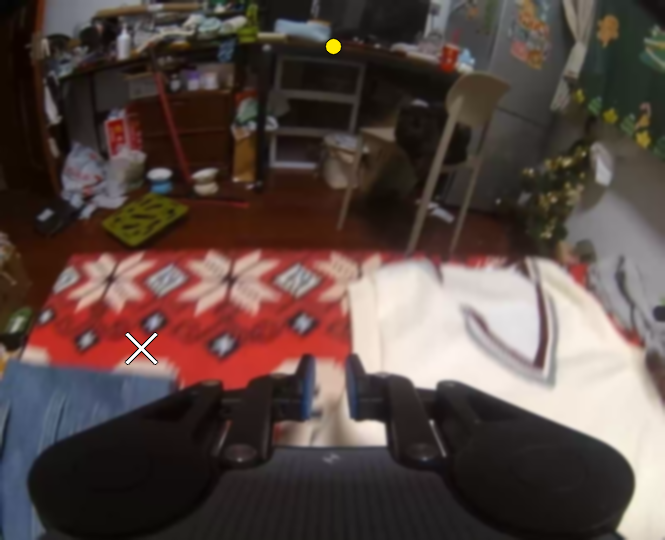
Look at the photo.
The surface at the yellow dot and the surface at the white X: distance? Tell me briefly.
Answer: Somewhere around 126.7 centimeters.
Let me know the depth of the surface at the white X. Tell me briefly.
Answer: Looks like 21.0 centimeters.
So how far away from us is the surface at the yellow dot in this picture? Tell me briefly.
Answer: 95.0 centimeters or so.
